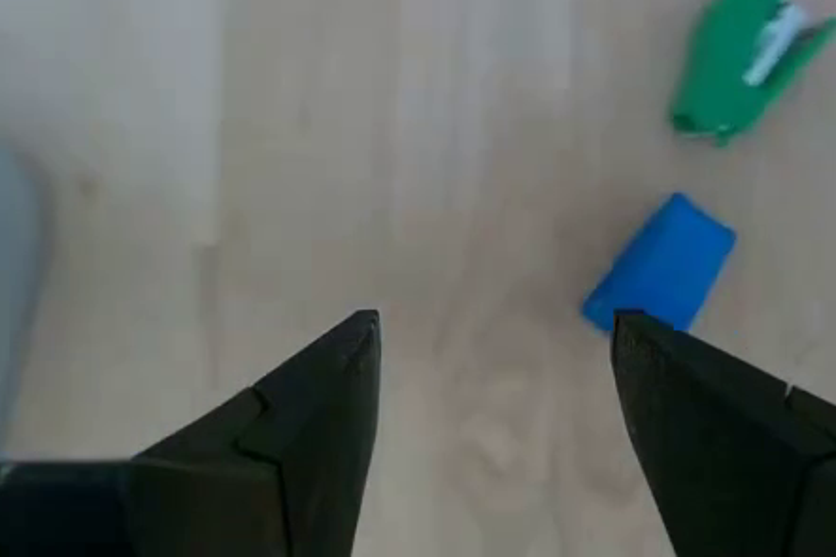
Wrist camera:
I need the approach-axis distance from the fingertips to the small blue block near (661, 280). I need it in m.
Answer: Around 0.029 m
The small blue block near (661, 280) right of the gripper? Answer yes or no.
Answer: Yes
